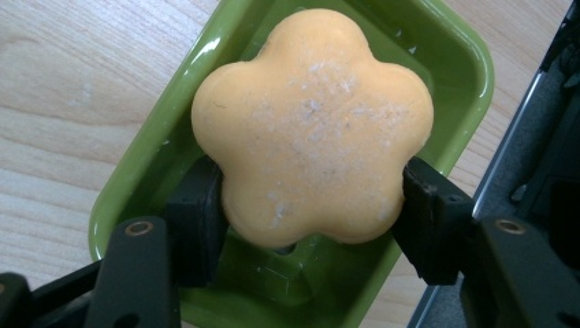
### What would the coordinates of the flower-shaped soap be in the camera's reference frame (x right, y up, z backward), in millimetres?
(6, 12, -69)

